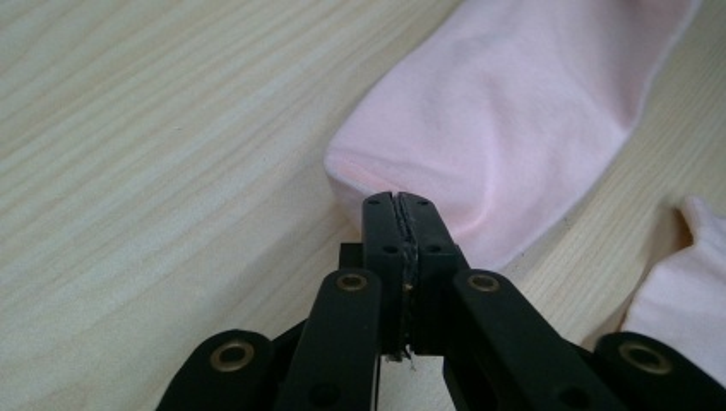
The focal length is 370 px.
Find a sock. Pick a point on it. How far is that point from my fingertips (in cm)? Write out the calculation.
Where the fingertips would meet: at (396, 226), depth ~ 11.2 cm
Sock: at (514, 110), depth ~ 15.9 cm
Forward = object depth - fingertip depth = 15.9 - 11.2 = 4.7 cm
Right of the fingertips ~ 5.5 cm
Down from the fingertips ~ -4.7 cm
Straight-line distance = sqrt(forward**2 + right**2 + down**2) = sqrt(4.7**2 + 5.5**2 + (-4.7)**2) = 8.6 cm
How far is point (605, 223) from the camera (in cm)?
15.4
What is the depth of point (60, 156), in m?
0.132
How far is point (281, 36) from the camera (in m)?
0.161
